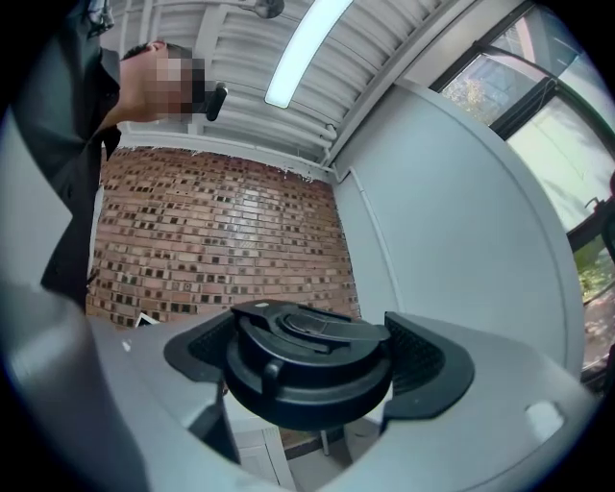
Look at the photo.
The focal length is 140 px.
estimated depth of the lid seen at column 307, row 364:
2 in
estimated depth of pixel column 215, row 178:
41 in
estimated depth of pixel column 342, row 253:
51 in
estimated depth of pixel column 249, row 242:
37 in
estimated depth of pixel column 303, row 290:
39 in
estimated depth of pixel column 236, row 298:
30 in
